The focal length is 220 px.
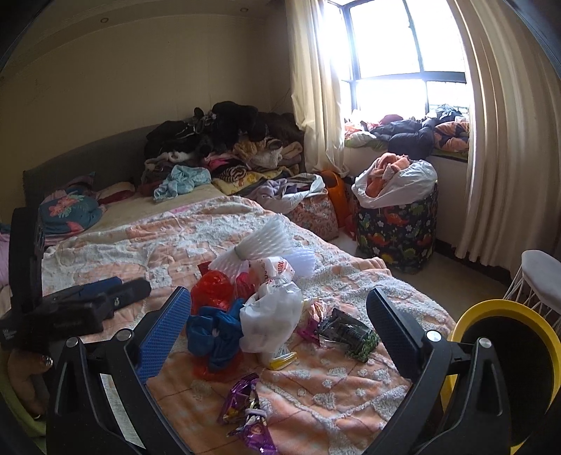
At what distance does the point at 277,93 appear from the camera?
6.897 ft

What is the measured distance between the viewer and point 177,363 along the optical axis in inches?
7.37

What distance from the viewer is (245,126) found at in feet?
4.88

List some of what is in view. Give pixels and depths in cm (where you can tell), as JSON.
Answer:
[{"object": "yellow-rimmed bin", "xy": [505, 347]}, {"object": "white stool", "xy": [542, 273]}, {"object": "white plastic bag", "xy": [272, 320], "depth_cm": 15.8}, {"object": "purple foil wrapper", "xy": [245, 411]}, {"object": "patterned laundry basket", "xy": [396, 224], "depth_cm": 96.5}, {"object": "dark green packet", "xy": [349, 334], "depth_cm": 20.7}]

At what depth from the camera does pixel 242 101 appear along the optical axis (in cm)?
214.9

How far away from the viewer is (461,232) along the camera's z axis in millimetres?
917

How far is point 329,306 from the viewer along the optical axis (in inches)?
10.89

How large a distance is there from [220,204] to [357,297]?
55.5cm

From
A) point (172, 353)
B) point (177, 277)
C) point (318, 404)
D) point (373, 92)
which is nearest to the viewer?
point (318, 404)

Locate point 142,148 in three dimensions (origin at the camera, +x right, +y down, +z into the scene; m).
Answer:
(-1.286, -0.789, 1.616)

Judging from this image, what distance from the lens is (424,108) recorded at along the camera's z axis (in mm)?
1403

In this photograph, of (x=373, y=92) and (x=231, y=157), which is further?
(x=373, y=92)

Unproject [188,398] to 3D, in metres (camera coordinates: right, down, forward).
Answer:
(-0.090, 0.166, 0.150)

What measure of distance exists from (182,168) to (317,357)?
1.43 meters

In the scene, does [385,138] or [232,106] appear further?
[232,106]

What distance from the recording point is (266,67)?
6.935 ft

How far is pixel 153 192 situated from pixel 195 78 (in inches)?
61.88

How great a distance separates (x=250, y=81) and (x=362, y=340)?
9.019 ft
